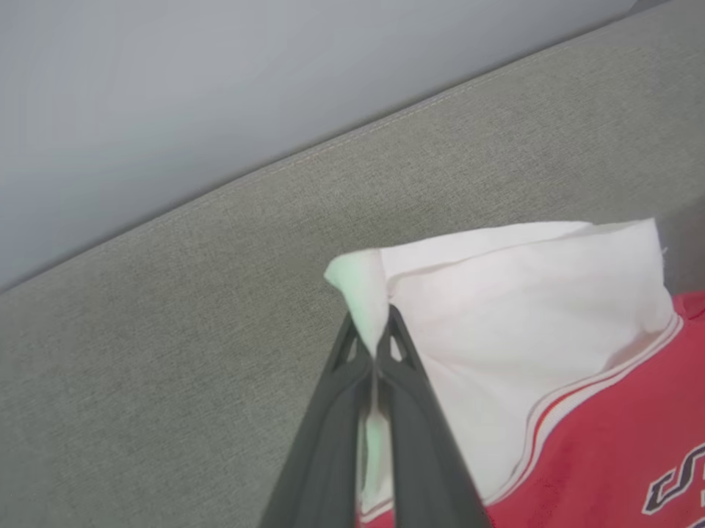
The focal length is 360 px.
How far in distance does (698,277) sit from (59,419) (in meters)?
0.405

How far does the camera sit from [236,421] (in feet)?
0.683

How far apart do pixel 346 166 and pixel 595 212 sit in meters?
0.171

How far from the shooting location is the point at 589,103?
0.256 meters

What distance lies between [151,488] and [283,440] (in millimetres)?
77

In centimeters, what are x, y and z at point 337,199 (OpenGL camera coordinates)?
(-1.0, 4.2, -23.8)

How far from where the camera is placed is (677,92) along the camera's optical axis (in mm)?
259

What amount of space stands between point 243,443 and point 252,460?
10mm

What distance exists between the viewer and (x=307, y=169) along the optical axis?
246 millimetres

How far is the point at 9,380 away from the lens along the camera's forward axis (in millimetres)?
221

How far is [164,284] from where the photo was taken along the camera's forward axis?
228mm

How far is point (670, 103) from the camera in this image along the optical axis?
25.6 centimetres

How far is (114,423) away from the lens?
0.212m

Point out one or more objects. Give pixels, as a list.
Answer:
- pale wall (132, 88)

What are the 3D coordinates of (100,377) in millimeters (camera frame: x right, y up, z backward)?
(-145, -66, -217)
